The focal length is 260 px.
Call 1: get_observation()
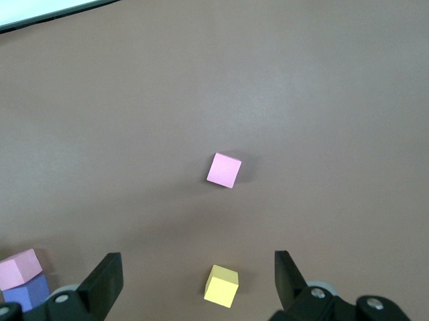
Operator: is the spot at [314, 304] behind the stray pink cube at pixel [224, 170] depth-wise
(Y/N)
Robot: N
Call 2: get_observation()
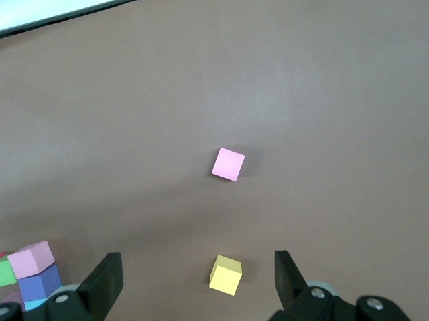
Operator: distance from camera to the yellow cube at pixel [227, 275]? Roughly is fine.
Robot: 0.62 meters
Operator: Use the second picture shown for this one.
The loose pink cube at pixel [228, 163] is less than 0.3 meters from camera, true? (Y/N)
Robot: N
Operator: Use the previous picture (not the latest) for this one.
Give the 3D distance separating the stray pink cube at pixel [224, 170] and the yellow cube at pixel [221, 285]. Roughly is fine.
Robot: 0.26 meters
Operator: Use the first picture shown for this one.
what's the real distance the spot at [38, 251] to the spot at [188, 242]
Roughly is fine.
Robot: 0.38 meters
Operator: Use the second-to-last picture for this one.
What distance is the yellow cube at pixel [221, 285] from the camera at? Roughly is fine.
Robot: 0.58 meters
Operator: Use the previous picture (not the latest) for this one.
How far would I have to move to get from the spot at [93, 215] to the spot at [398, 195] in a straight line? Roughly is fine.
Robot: 0.74 meters
